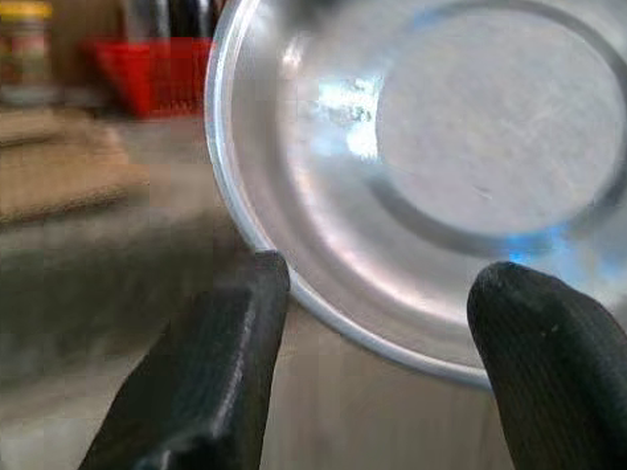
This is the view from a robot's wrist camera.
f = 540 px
The 3D distance between point (508, 392) and point (558, 45) comes to 129 millimeters.
From the viewpoint of this photo, the dish at (499, 135) is 167 millimeters away.
Measured from the camera, the closer of point (330, 450) and point (515, 154) is point (515, 154).
The distance from the camera to point (508, 392) comes out to 82 millimeters.
Of point (558, 45) and point (102, 244), the one with the larger depth is point (102, 244).
